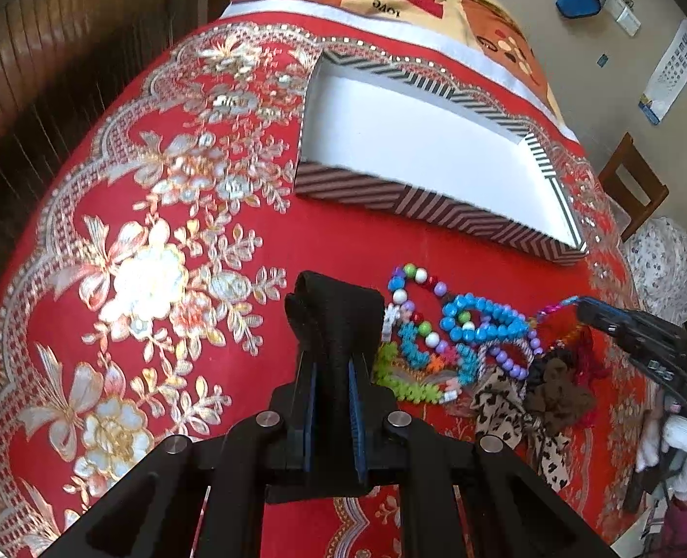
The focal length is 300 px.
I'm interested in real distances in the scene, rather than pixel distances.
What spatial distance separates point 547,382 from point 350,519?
16.6 centimetres

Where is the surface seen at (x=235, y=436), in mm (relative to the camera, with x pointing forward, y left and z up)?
(67, 28, -41)

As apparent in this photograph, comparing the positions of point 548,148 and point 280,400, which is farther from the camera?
point 548,148

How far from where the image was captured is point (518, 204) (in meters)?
0.31

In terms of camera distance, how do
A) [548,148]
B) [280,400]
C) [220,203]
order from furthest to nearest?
[548,148]
[220,203]
[280,400]

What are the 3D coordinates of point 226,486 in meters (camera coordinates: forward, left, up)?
(0.050, 0.025, -0.045)

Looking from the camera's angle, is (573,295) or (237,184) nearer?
(237,184)

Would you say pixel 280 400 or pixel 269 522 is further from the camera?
pixel 269 522

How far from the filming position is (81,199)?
171 millimetres

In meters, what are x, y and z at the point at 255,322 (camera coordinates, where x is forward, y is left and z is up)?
(0.174, 0.053, -0.026)

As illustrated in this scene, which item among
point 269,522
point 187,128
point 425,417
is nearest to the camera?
point 269,522

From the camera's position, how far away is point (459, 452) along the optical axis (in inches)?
2.69

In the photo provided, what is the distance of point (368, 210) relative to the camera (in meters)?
0.23

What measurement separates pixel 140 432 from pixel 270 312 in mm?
111

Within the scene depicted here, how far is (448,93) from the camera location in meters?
0.34

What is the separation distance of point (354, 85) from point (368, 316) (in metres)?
0.32

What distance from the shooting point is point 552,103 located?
0.49m

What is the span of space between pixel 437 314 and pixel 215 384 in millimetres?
154

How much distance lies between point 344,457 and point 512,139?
1.586 ft

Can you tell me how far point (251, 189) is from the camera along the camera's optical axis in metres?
0.21

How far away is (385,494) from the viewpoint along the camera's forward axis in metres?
0.15

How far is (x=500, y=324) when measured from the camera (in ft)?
0.71

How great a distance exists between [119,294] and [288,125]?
0.21 meters
